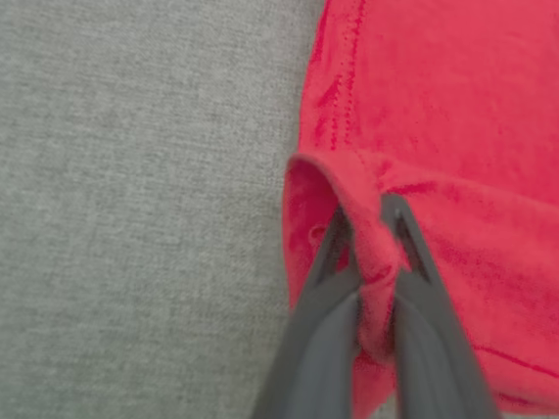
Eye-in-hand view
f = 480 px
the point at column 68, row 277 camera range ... 0.131 metres
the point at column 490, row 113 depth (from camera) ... 0.163 metres
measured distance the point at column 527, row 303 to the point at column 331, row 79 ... 0.095 metres
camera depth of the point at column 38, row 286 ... 0.129 metres
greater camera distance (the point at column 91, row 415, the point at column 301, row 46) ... the point at column 301, row 46
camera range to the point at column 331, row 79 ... 0.157 metres
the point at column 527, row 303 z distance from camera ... 0.132 metres
